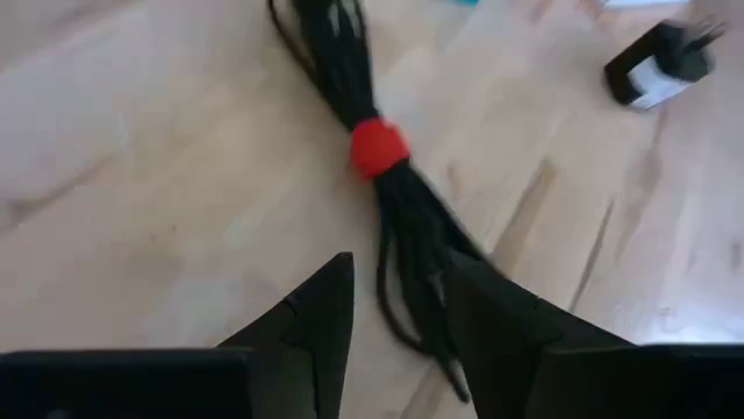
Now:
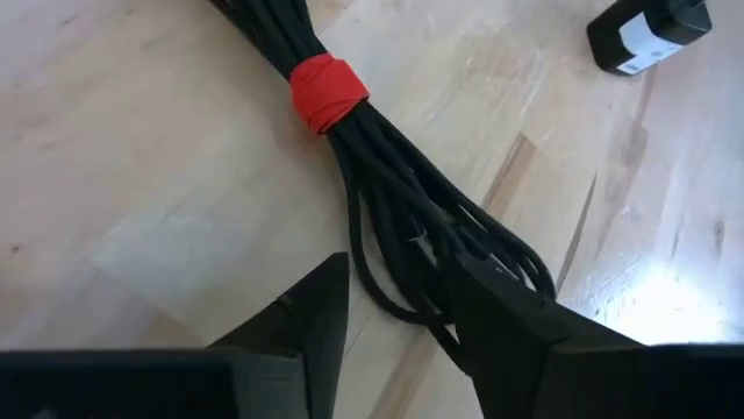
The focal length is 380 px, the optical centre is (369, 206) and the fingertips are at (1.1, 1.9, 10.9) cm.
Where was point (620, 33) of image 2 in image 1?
[632, 74]
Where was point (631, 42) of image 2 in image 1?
[643, 82]
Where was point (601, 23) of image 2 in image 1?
[616, 65]
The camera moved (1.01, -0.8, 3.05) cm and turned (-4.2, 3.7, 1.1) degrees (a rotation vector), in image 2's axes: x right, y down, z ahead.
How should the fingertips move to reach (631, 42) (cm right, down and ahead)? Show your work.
Match in image 1: (643, 82)
Lens distortion: small
With the camera's turn undone = (643, 82) rotated by (4.2, -3.7, -1.1) degrees = (611, 52)
Shift in x = 611 - 631 = -20 px
Pixels from centre = 611 - 369 = 242 px
Depth = (focal length * move right - pixels from centre * move ahead) / shift = (380 * 1.01 - 242 * 3.05) / (-20) = (383.8 - 738.1) / (-20) = -354.3 / (-20) = 17.7 cm
Right of the camera ~ 12.4 cm
Down from the camera ~ -7.7 cm
From the fingertips = (right, down, depth) - fingertips = (12.4, -7.7, 17.7) - (1.1, 1.9, 10.9) = (11.3, -9.6, 6.8) cm
Between the fingers? no
